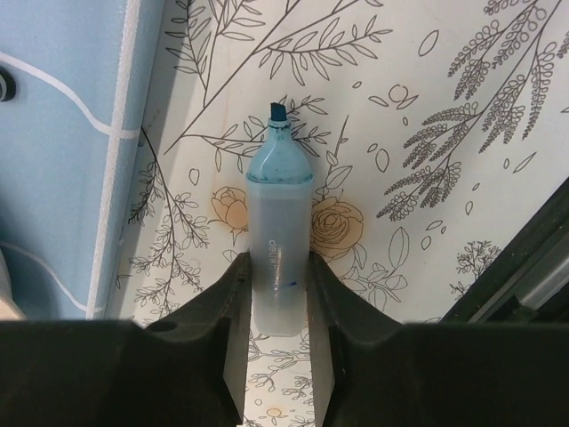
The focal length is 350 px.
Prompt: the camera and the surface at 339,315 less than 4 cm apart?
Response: No

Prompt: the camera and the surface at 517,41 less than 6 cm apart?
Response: No

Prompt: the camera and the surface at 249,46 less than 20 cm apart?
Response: Yes

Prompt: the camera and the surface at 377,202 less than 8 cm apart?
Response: No

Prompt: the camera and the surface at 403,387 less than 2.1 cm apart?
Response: No

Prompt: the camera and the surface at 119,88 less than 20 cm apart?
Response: Yes

